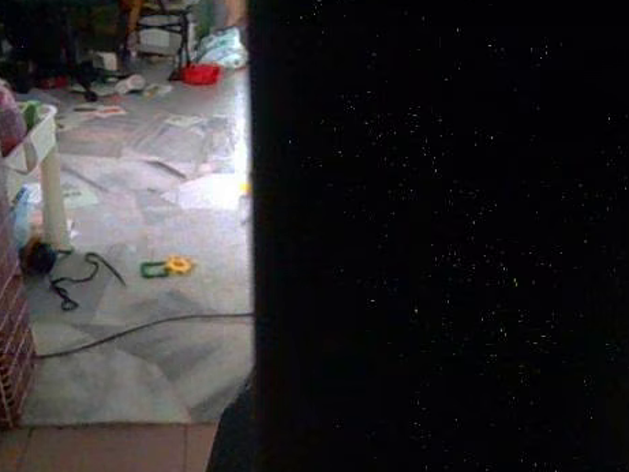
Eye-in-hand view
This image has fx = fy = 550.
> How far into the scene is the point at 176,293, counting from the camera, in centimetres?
142.7
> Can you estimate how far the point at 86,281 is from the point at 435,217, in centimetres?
149.4
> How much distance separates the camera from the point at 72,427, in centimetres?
103.9
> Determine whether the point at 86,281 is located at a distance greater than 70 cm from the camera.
Yes
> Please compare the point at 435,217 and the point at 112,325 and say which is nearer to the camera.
point at 435,217
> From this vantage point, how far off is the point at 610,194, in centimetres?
5.5
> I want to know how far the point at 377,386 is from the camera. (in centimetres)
6.7
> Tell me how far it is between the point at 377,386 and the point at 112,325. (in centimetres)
133.0
